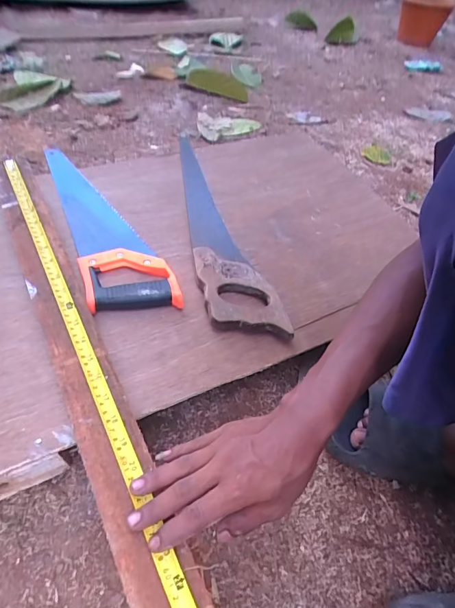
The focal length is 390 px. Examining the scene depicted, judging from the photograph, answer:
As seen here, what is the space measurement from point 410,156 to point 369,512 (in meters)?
0.933

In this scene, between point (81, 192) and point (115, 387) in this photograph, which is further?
point (81, 192)

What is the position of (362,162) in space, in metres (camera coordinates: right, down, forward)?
(0.344, -0.361, 1.001)

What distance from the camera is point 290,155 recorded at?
0.819 meters

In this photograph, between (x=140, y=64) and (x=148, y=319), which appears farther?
(x=140, y=64)

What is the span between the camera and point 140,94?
1.199m

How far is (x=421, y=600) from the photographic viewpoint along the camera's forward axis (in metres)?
0.375

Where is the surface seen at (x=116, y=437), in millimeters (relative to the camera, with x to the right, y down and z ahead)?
(-108, 129, 381)

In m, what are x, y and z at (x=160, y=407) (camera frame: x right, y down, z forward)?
(-0.076, 0.117, 0.445)

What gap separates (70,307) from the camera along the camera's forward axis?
1.520 feet

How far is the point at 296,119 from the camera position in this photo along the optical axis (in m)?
1.140

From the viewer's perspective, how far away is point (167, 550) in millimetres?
331

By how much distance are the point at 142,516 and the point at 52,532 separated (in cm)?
15.9

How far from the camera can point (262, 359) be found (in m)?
0.500

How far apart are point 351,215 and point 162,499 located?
55.9 centimetres

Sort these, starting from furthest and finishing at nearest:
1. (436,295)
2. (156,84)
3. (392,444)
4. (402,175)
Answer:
(156,84)
(402,175)
(392,444)
(436,295)

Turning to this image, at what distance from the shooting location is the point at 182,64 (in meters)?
1.331

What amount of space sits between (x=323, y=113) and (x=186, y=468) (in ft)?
3.808

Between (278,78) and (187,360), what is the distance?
127.3 cm

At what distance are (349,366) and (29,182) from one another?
1.721ft

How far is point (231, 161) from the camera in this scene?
30.73 inches

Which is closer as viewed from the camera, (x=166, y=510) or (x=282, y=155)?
(x=166, y=510)

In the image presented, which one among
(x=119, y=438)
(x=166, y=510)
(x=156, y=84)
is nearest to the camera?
(x=166, y=510)
